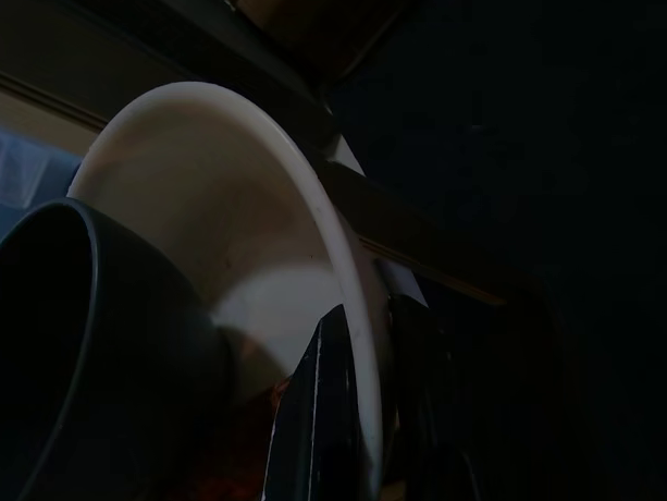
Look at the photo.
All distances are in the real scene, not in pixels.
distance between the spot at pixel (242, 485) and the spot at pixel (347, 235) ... 8 centimeters.
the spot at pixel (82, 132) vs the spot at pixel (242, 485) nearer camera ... The spot at pixel (242, 485).
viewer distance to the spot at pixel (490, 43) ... 86 centimeters.
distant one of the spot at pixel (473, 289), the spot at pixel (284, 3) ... The spot at pixel (284, 3).
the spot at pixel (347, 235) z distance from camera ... 8 centimeters.
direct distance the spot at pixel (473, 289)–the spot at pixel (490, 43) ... 53 centimeters.
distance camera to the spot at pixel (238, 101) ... 9 centimeters.
